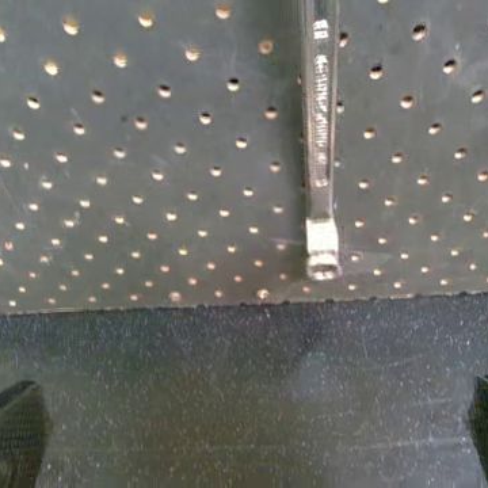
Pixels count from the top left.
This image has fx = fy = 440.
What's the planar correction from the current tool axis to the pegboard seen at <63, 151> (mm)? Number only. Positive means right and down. -87, -27
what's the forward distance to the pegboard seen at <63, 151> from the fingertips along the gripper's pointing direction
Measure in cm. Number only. 11.1
